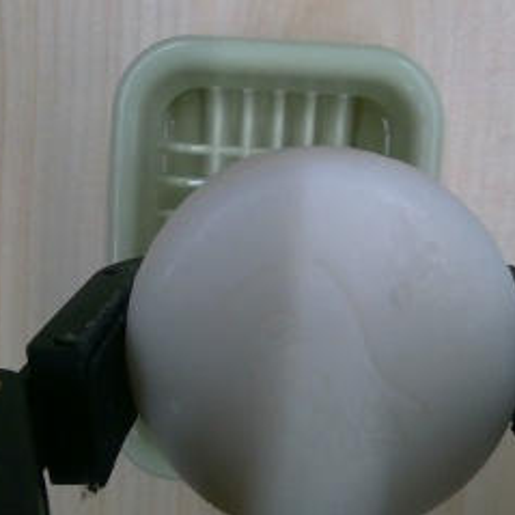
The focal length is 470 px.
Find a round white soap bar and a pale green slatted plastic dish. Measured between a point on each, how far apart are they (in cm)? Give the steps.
Round white soap bar: pixel (324, 330), depth ≈ 6.7 cm
Pale green slatted plastic dish: pixel (223, 100), depth ≈ 13.1 cm
Offset in the image plane ≈ 5.8 cm
Depth offset = 13.1 − 6.7 = 6.4 cm
Distance = √(offset in the image plane² + depth offset²) = √(5.8² + 6.4²) = 8.6 cm
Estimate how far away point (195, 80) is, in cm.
12.2
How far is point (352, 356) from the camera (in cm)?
6.7
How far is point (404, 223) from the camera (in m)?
0.067
